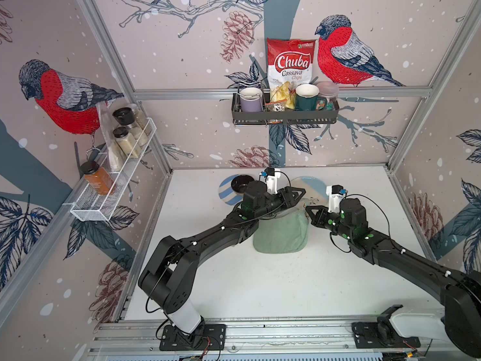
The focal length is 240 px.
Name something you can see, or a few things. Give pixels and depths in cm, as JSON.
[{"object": "green mug", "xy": [307, 96], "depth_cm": 81.3}, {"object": "pink lidded jar", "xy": [329, 90], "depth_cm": 86.0}]
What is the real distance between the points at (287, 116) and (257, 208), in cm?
40.8
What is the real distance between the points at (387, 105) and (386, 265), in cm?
75.7
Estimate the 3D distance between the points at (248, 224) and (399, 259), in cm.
37.6
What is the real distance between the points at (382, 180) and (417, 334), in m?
0.745
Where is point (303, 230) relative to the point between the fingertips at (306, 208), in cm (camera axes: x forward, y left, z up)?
-4.2, 1.9, -7.0
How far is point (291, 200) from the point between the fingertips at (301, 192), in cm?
8.7
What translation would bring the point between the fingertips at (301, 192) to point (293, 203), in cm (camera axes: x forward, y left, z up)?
-7.4, 3.6, -3.1
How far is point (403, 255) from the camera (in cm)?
53.9
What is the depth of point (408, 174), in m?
1.140
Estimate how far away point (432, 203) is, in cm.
98.2
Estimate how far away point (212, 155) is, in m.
1.229
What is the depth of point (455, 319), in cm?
42.5
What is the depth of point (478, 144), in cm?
76.1
